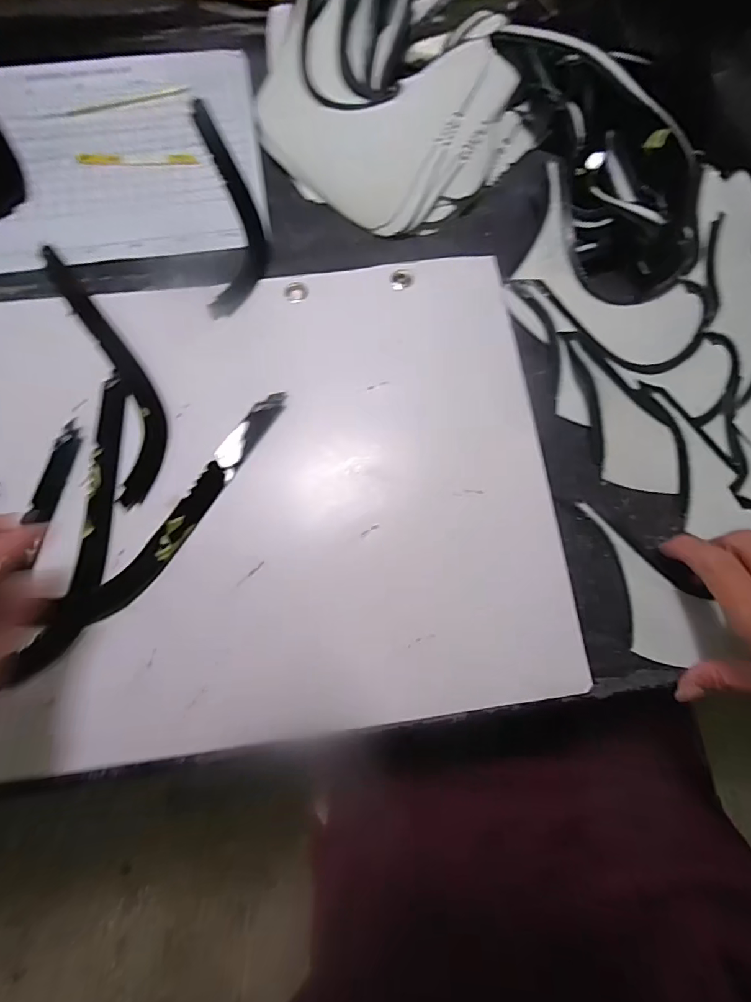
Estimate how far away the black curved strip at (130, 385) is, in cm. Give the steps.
Endpoints: (51, 247), (134, 506)
Physical size ≈ 19.2 cm
Size in the image = √((134 − 51)² + (506 − 247)²) = 272 px
Focal length ≈ 470 px
Distance from the camera = focal length × physical size ÷ size in the image = 470 × 19.2 ÷ 272 = 33.2 cm
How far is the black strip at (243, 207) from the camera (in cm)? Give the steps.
Endpoints: (200, 99), (220, 318)
Physical size ≈ 17.5 cm
Size in the image = √((220 − 200)² + (318 − 99)²) = 220 px
Distance from the camera = focal length × physical size ÷ size in the image = 470 × 17.5 ÷ 220 = 37.4 cm
